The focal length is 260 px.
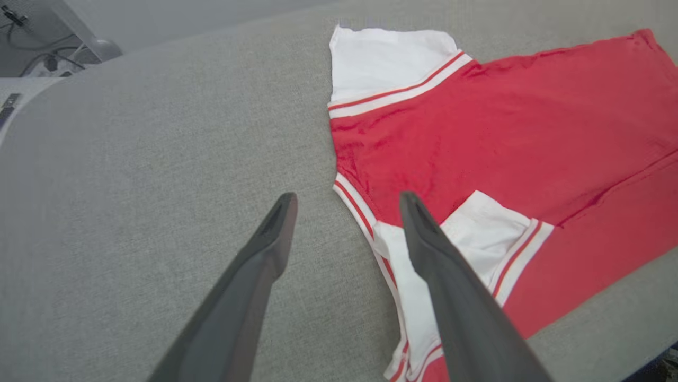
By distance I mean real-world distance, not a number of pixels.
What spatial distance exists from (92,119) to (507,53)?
44.4 centimetres

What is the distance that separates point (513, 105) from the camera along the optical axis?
0.252 meters

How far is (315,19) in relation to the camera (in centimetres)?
29.6

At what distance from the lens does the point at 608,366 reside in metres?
0.179

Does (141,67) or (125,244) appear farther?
(141,67)

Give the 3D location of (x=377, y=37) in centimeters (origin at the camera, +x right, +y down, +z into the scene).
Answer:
(4.4, -16.2, 28.3)

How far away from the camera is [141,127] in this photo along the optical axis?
0.798 feet

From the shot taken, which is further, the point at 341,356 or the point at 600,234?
the point at 600,234

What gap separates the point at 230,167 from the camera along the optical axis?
0.741ft

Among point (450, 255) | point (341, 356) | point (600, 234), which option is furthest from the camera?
point (600, 234)

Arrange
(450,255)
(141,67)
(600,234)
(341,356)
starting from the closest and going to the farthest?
1. (450,255)
2. (341,356)
3. (600,234)
4. (141,67)

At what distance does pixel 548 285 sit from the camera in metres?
0.197

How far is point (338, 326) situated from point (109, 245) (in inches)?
7.63

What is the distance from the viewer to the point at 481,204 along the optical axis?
8.37 inches

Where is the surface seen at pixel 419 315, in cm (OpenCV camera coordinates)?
(5.3, 8.6, 16.8)

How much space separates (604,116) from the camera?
9.71 inches

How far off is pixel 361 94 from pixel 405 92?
43mm

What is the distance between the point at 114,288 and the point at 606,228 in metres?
0.408

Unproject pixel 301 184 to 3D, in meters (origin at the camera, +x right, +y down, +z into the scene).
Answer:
(-0.031, 0.001, 0.220)

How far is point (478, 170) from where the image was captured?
0.226 m

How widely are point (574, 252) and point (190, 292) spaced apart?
30.9cm

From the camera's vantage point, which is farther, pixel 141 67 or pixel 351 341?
pixel 141 67

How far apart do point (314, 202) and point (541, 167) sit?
8.12 inches
